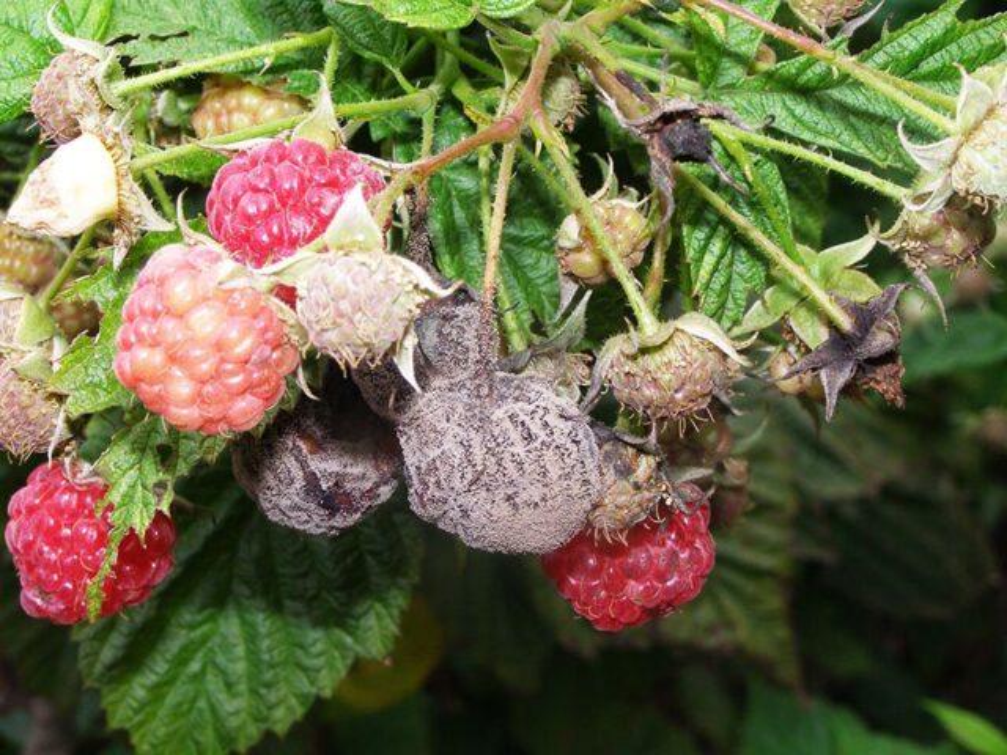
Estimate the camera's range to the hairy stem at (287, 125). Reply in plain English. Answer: Its depth is about 213 mm.
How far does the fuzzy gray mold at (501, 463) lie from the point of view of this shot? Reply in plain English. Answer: Somewhere near 197 mm.
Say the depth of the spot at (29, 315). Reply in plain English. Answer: Around 221 mm.
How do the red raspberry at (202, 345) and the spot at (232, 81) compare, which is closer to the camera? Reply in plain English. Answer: It looks like the red raspberry at (202, 345) is nearer.
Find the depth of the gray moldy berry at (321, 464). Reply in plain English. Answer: It's 213 mm away.
